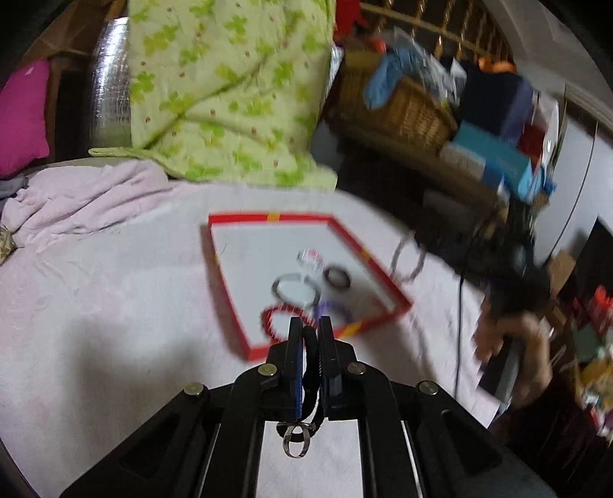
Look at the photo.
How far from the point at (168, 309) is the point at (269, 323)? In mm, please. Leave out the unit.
126
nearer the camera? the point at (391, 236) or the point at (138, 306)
point at (138, 306)
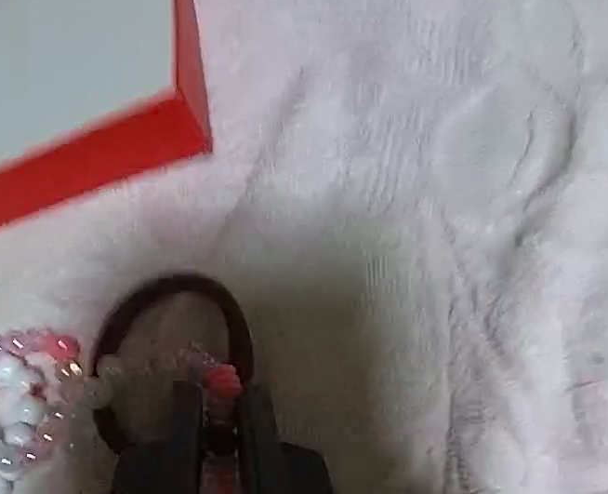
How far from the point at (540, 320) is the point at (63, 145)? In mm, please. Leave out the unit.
157
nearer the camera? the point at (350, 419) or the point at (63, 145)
point at (350, 419)
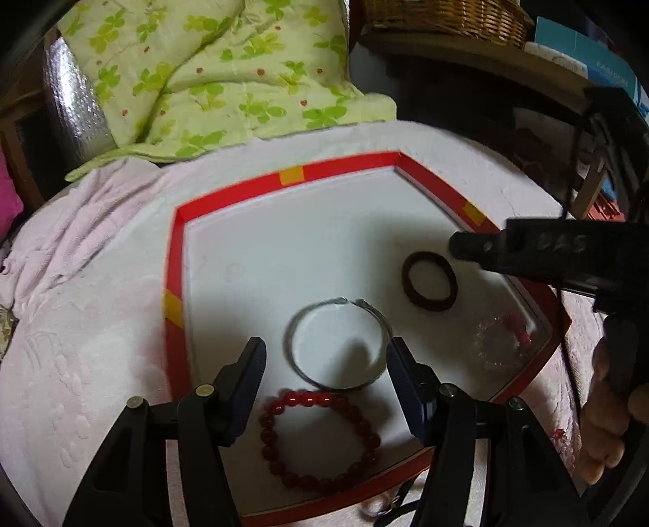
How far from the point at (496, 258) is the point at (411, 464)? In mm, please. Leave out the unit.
115
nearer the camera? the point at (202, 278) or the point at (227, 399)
point at (227, 399)
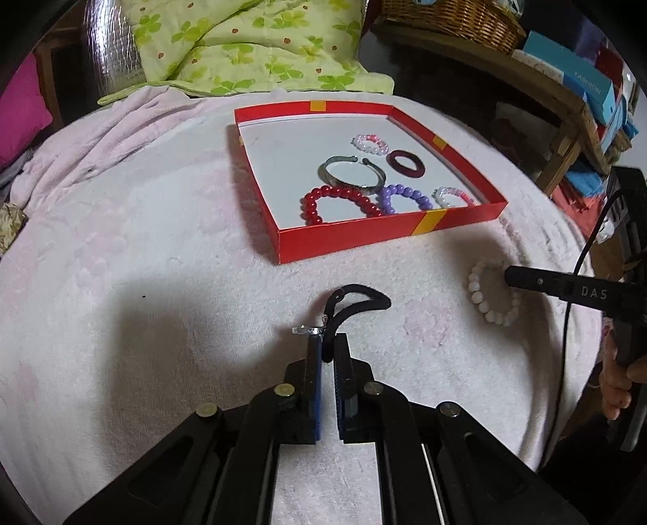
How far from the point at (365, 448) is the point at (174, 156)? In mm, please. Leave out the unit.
365
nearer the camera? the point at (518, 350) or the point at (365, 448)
point at (365, 448)
